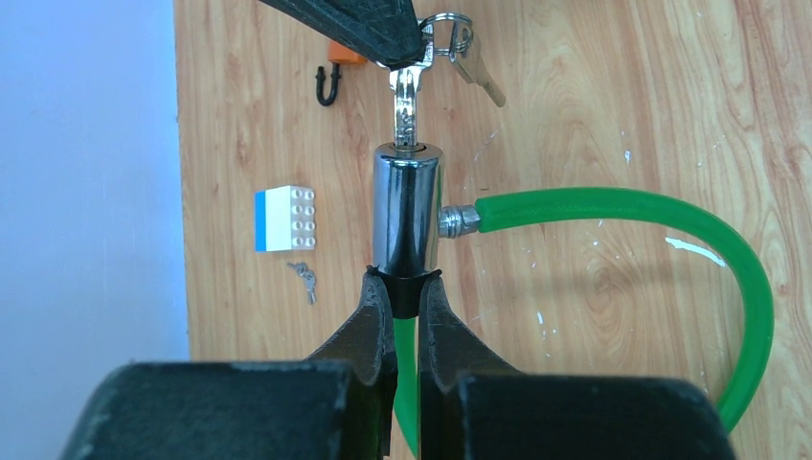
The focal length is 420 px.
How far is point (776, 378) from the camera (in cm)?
22.5
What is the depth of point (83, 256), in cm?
50.2
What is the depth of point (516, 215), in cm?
13.6
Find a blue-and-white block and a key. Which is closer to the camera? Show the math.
Blue-and-white block: pixel (282, 203), depth ≈ 41.6 cm
Key: pixel (463, 53), depth ≈ 13.4 cm
Comparison: 13.4 < 41.6
Closer to the camera: key
